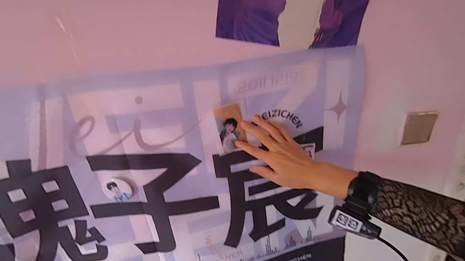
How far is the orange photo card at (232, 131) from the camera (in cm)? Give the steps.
Endpoints: (224, 105), (235, 150)
True span ≈ 9.5 cm
Span in the image = sqrt((235 - 224)^2 + (150 - 105)^2) = 46 px
Focal length ≈ 220 px
Depth = focal length * true span / span in the image = 220 * 9.5 / 46 = 45.4 cm
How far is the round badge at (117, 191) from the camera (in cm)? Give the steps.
Endpoints: (103, 190), (132, 190)
True span ≈ 5.8 cm
Span in the image = 132 - 103 = 29 px
Depth = focal length * true span / span in the image = 220 * 5.8 / 29 = 44.0 cm
